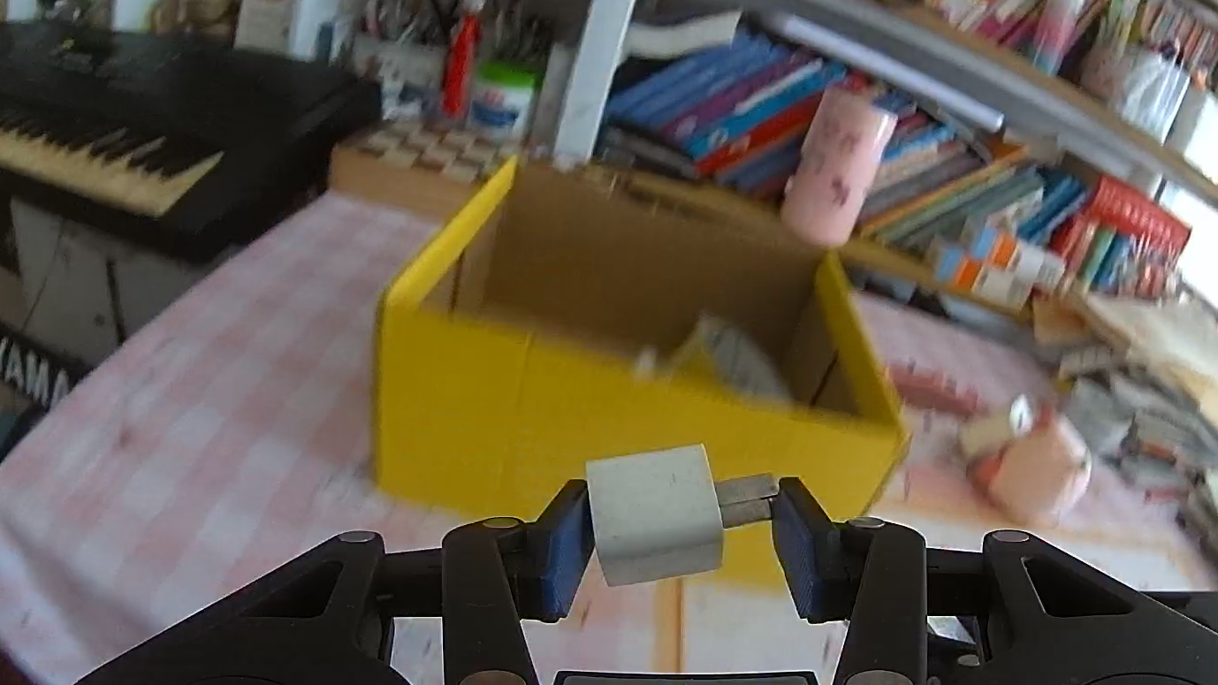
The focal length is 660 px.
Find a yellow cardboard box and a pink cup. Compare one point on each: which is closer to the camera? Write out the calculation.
Yellow cardboard box: pixel (526, 360), depth: about 25.9 cm
Pink cup: pixel (850, 133), depth: about 67.2 cm
Comparison: 25.9 < 67.2
Closer: yellow cardboard box
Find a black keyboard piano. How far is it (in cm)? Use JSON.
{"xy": [178, 145], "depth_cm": 49.0}
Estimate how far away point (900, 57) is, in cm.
77.5
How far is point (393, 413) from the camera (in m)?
0.274
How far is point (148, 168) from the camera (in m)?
0.449
